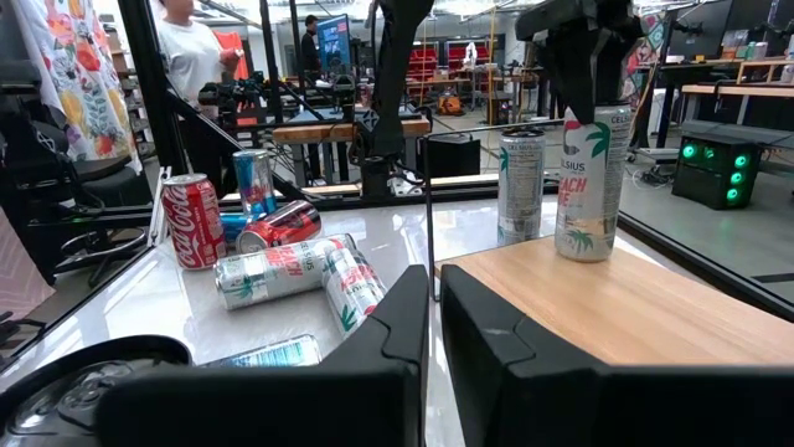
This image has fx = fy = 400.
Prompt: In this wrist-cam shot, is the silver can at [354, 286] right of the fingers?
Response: Nope

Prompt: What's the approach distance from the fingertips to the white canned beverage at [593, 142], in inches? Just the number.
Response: 10.9

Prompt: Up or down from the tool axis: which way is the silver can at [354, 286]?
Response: down

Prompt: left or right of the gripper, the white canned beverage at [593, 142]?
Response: right

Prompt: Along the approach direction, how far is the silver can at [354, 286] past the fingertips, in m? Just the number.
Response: 0.224

